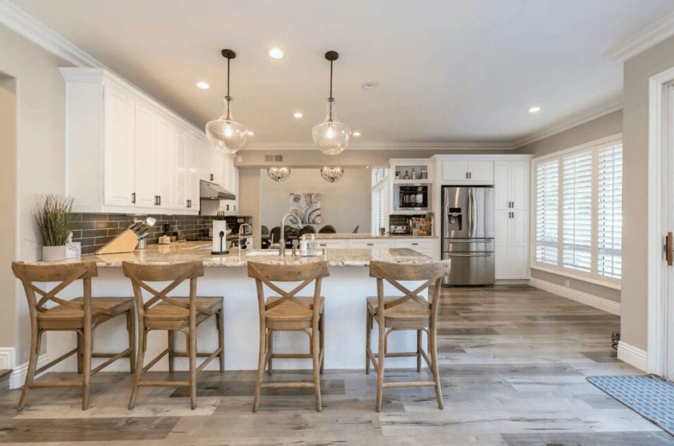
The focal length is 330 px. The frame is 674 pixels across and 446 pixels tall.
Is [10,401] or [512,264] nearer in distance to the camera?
[10,401]

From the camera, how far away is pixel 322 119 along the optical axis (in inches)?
181

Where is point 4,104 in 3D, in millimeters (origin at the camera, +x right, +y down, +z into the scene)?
(-2301, -826, 2308)

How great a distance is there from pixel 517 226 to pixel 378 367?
4846 mm

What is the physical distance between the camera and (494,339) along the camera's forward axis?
3.33 m

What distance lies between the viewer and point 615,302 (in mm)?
4159

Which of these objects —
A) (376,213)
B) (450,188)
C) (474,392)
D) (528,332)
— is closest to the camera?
(474,392)

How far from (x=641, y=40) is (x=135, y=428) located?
437 centimetres

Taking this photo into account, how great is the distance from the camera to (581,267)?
15.4ft

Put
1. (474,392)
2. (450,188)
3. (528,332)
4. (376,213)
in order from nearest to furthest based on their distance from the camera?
(474,392)
(528,332)
(450,188)
(376,213)

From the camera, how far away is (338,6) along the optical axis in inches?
85.6

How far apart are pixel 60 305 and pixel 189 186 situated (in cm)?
228

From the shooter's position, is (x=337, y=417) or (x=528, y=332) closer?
(x=337, y=417)

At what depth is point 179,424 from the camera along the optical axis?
6.44ft

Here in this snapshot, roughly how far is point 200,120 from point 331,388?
4.19 m

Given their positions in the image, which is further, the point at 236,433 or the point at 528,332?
the point at 528,332

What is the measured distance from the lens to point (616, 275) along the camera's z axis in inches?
162

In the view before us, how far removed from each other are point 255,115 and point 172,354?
314 centimetres

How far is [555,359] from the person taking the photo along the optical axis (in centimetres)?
286

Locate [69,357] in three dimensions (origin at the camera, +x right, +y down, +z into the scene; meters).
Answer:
(-2.02, 1.01, 2.54)

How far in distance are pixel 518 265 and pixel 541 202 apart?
117 cm

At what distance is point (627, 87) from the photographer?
108 inches

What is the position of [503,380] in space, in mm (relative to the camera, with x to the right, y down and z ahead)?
(1228, 1166, 2485)
